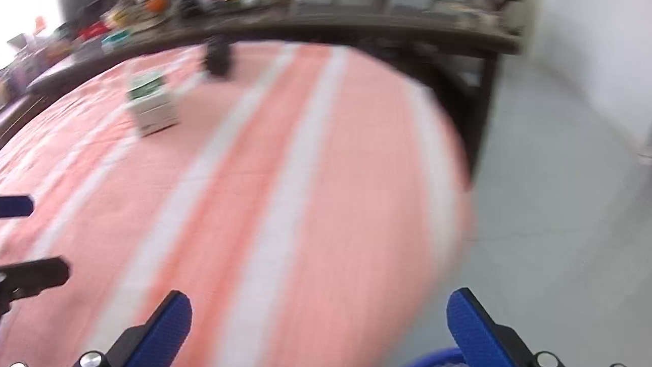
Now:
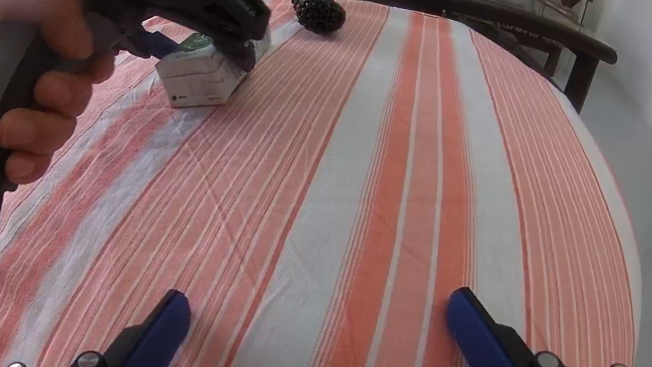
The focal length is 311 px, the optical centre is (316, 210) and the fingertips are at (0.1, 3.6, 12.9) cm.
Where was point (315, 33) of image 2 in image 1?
[217, 77]
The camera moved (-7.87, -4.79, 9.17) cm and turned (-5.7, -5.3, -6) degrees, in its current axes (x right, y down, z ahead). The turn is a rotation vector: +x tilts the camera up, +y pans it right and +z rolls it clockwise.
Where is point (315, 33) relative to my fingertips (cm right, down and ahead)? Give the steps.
Match in image 1: (217, 77)
Lens distortion: too large to triangulate
Estimated depth ≈ 27.0 cm
Right of the camera ≈ -0.1 cm
Down from the camera ≈ -17.5 cm
Offset = (right, down, depth) - fingertips = (-0.1, -17.5, 27.0) - (0.1, 3.6, 12.9) = (-0.2, -21.1, 14.1) cm
Is that point where the fingertips would close? no
